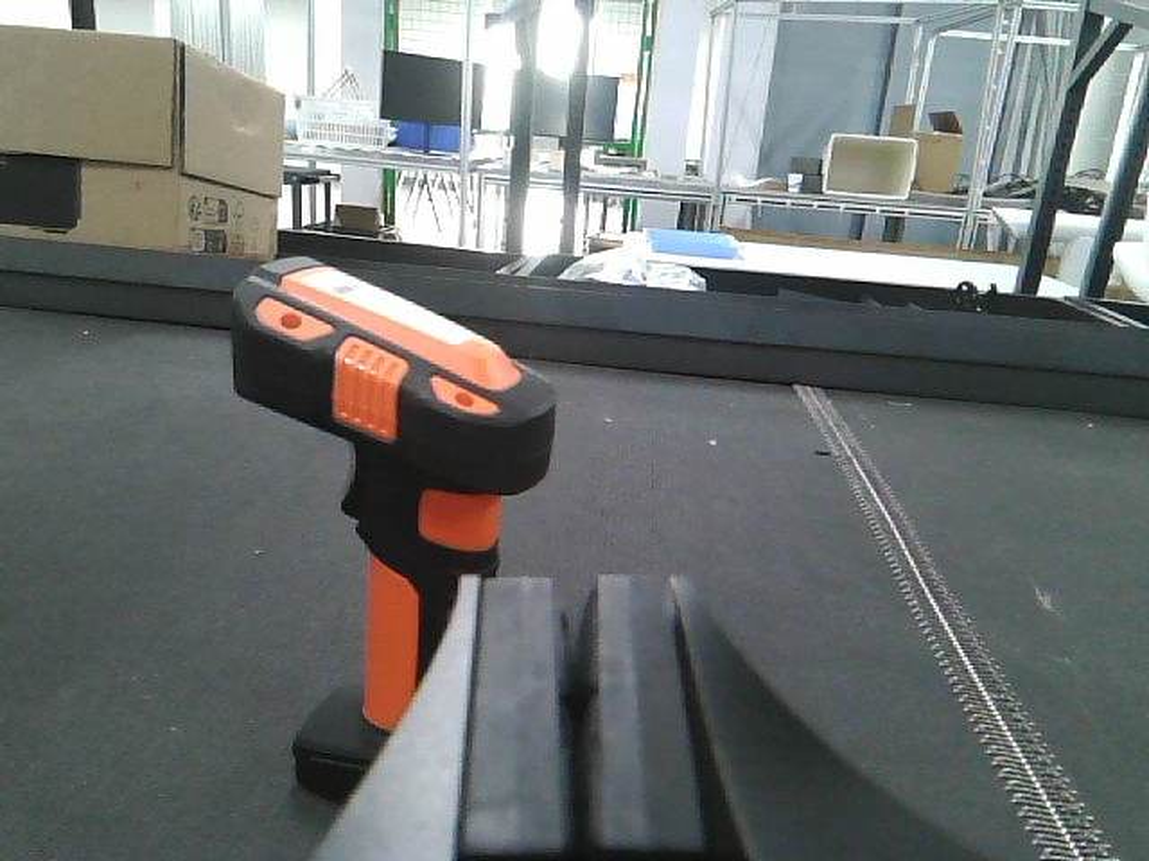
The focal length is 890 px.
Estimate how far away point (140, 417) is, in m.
0.698
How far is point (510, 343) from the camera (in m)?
0.955
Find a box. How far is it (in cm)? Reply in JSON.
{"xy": [169, 130], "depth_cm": 94.5}
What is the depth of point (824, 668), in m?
0.437
